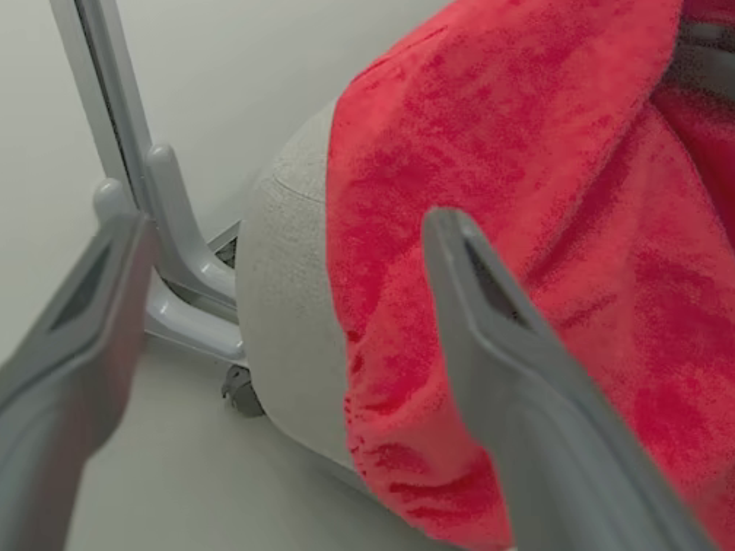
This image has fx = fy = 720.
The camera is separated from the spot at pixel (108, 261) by 9.1 cm.
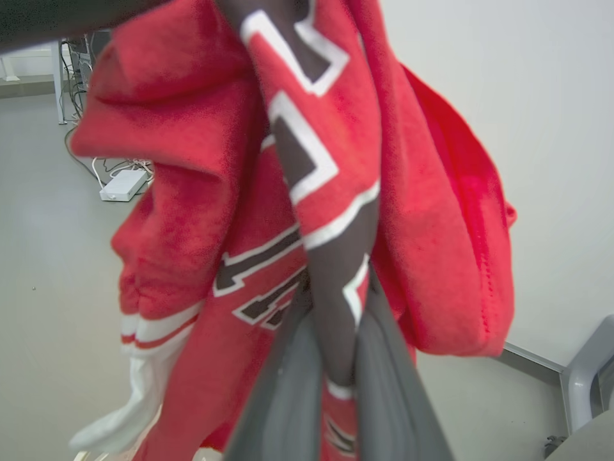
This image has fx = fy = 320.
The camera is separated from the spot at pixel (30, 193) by 115.0 cm.
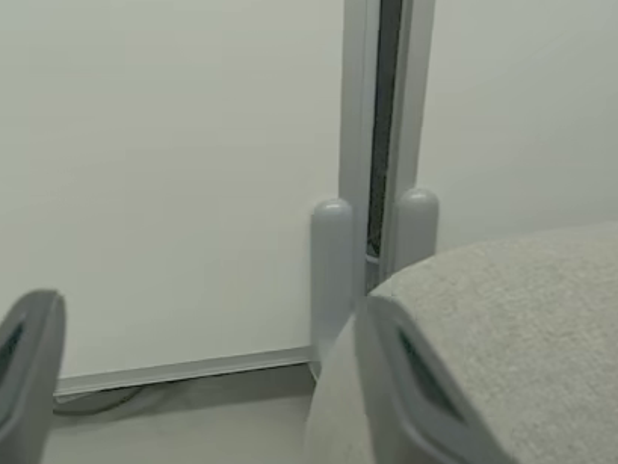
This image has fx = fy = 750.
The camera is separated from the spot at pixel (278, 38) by 60.0 cm.
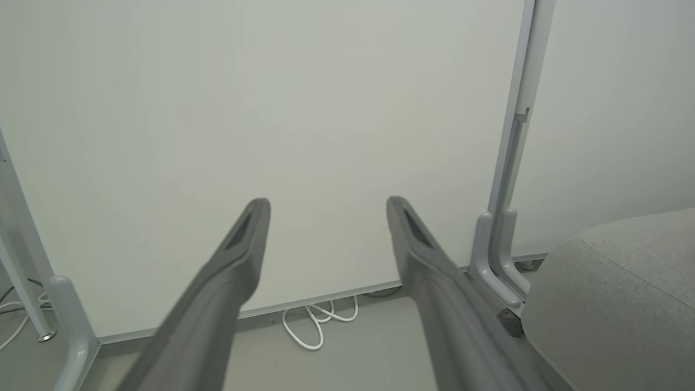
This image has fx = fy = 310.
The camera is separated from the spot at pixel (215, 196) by 58.9 cm.
